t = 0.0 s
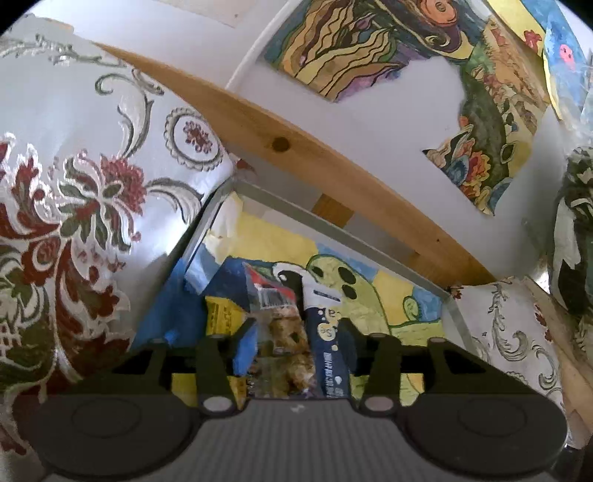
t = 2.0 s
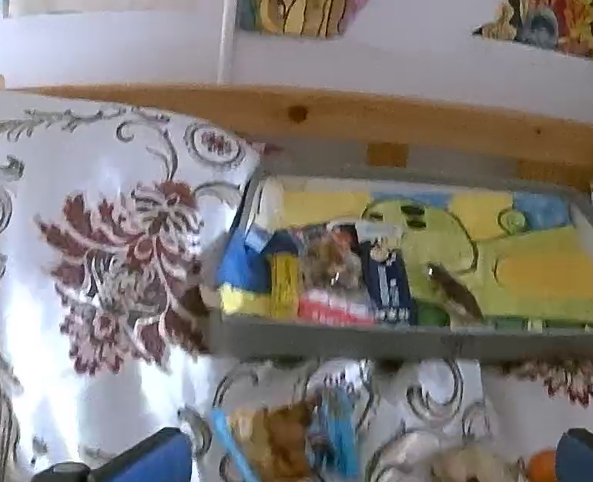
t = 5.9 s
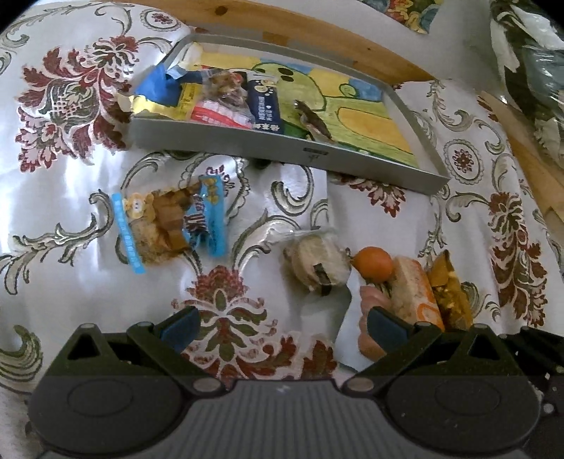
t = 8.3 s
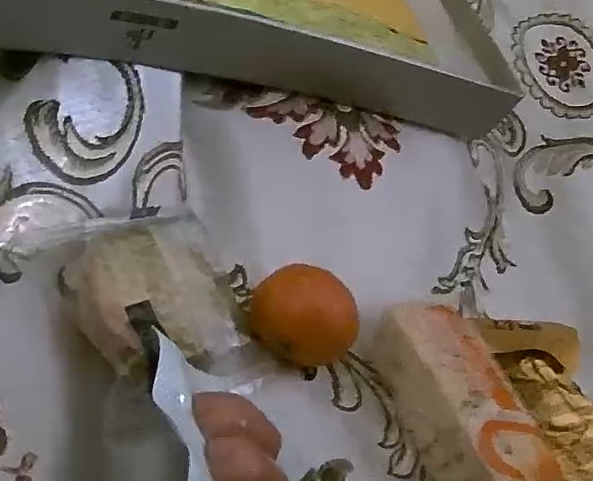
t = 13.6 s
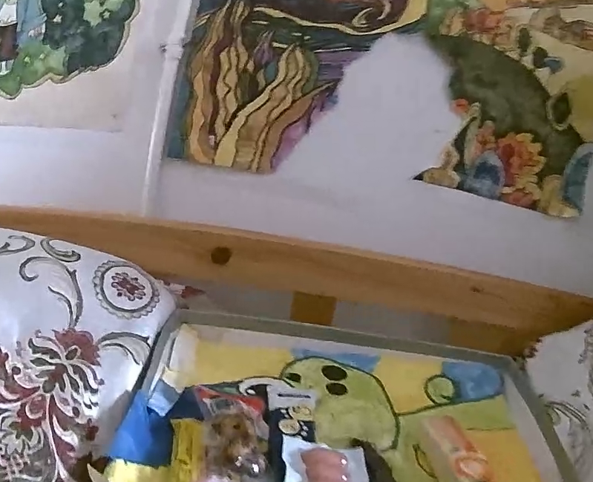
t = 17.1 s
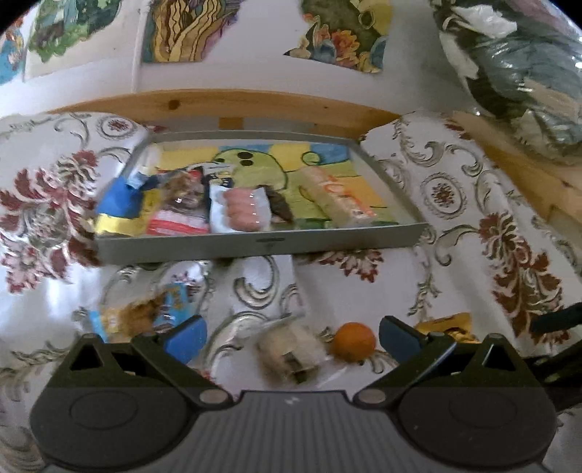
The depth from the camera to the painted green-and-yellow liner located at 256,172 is 37.6 cm.
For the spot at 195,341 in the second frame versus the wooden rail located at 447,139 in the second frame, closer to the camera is the spot at 195,341 in the second frame.
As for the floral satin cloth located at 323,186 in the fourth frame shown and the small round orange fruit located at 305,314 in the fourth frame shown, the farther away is the floral satin cloth.
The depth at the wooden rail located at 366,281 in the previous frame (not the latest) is 59.6 cm.
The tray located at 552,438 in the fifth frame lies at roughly 43.1 cm from the camera.
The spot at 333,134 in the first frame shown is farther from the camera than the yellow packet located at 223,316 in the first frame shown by 19.6 cm.
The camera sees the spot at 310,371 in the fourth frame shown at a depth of 21.6 cm.
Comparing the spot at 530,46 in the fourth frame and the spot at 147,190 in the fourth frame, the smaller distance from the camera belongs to the spot at 147,190 in the fourth frame.
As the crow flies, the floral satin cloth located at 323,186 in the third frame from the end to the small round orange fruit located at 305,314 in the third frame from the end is 7.0 cm.
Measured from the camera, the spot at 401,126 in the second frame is 64.1 cm away.
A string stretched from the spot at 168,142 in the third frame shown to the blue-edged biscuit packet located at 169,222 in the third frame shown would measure 8.2 cm.
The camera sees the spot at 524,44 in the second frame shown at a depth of 66.6 cm.
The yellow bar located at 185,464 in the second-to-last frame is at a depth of 36.2 cm.
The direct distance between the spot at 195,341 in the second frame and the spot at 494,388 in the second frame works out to 22.9 cm.
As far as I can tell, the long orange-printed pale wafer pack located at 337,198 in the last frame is 29.3 cm from the camera.
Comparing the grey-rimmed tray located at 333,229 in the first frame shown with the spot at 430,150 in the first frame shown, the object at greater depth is the spot at 430,150 in the first frame shown.
